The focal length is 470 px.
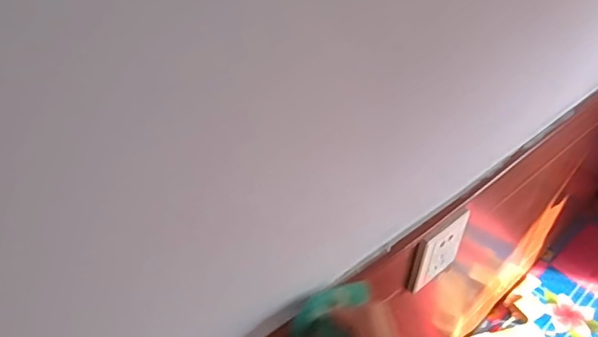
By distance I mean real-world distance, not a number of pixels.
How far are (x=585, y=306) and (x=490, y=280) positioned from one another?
216mm

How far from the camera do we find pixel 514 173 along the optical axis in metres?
1.171

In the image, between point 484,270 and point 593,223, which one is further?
point 593,223

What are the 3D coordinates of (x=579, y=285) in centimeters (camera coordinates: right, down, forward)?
(64.6, 27.0, 108.7)

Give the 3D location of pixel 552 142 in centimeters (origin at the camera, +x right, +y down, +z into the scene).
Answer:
(53.5, -5.5, 99.6)

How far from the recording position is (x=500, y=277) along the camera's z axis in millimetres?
1087

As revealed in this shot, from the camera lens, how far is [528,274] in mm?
1106

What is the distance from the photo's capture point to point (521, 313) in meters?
1.021

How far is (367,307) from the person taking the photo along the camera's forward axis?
1.226 ft

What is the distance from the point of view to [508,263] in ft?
3.585

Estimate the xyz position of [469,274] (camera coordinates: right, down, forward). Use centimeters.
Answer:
(39.3, 24.6, 108.9)

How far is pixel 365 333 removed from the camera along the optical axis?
0.363 meters

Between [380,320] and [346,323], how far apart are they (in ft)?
0.090

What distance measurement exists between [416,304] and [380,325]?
2.247 ft

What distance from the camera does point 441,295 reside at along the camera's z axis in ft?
3.408

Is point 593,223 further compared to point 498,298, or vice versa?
point 593,223

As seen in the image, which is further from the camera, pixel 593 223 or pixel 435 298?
pixel 593 223

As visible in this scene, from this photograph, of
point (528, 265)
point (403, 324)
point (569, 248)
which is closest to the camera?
point (403, 324)

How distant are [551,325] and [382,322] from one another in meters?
0.824

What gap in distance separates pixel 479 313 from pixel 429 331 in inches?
4.30

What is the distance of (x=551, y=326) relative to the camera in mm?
1008

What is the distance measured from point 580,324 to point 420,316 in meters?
0.355

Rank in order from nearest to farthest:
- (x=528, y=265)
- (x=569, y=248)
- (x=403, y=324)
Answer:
(x=403, y=324) → (x=528, y=265) → (x=569, y=248)
